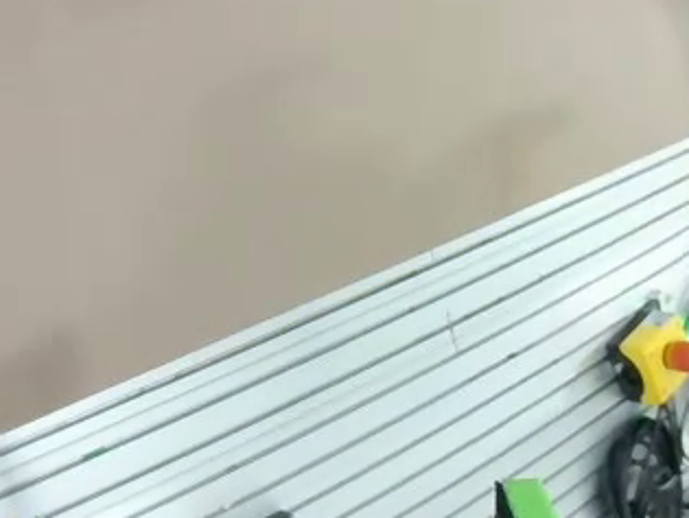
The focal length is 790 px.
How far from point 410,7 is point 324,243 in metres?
0.180

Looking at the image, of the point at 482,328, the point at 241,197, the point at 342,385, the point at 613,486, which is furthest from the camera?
the point at 613,486

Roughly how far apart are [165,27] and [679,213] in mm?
705

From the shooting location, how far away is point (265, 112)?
19.07 inches

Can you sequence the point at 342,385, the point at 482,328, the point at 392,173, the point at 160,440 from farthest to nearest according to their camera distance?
the point at 482,328
the point at 342,385
the point at 160,440
the point at 392,173

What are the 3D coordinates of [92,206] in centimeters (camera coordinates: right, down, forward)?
(-14.1, -3.0, 43.1)

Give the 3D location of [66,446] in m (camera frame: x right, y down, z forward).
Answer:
(-0.208, 0.141, 0.559)

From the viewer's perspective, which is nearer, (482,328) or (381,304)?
(381,304)

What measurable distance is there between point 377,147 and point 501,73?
0.131 metres

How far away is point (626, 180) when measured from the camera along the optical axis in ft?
2.847

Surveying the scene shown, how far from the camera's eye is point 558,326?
81.4cm

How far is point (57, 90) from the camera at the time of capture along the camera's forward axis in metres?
0.418

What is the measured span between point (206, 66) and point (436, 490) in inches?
18.43

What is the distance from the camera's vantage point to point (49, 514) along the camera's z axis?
0.552m

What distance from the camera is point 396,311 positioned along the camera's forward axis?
70.6cm

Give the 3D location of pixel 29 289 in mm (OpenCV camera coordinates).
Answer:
(-173, 16, 413)

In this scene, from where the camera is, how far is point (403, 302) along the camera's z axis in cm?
71.0

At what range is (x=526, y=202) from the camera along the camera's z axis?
0.597 metres

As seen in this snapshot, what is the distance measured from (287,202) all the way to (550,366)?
429mm

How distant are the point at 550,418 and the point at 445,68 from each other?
424 mm

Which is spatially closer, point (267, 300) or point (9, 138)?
point (9, 138)

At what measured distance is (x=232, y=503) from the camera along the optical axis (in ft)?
2.065
